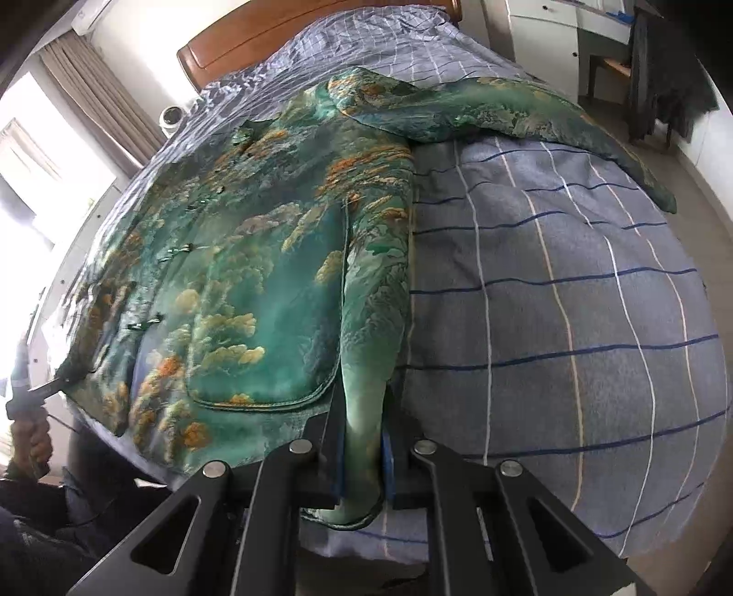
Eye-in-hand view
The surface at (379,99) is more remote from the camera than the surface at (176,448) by 14.2 cm.
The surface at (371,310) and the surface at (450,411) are 6.8 cm apart.
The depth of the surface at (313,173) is 26.0 cm.
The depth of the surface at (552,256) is 15.2 cm.
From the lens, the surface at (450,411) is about 13.7 cm away.
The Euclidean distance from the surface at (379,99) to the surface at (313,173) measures 17.8 cm.
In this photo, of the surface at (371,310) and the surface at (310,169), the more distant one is the surface at (310,169).
